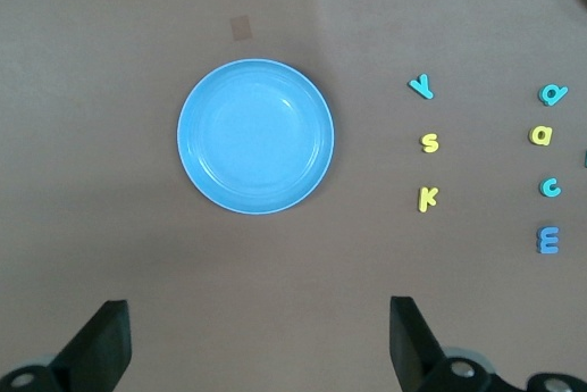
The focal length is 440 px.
1. What do the fingertips have to move, sideways, up/down and forward/back, to reach the blue plate at column 254, row 126? No need to be exact. Don't use digits.
left: thirty-six millimetres; up: forty-four millimetres; forward: four hundred thirteen millimetres
